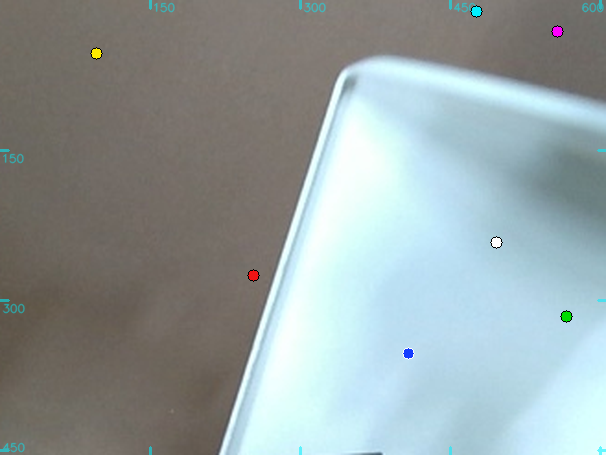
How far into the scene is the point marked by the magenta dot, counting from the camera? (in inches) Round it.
13 inches
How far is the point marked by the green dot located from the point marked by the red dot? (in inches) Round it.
7 inches
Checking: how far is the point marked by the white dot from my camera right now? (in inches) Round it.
8 inches
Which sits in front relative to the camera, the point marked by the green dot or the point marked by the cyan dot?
the point marked by the green dot
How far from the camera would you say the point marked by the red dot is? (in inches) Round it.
14 inches
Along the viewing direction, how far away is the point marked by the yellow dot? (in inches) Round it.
14 inches
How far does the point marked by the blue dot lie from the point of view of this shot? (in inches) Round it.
9 inches
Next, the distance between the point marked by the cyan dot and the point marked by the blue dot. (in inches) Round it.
8 inches
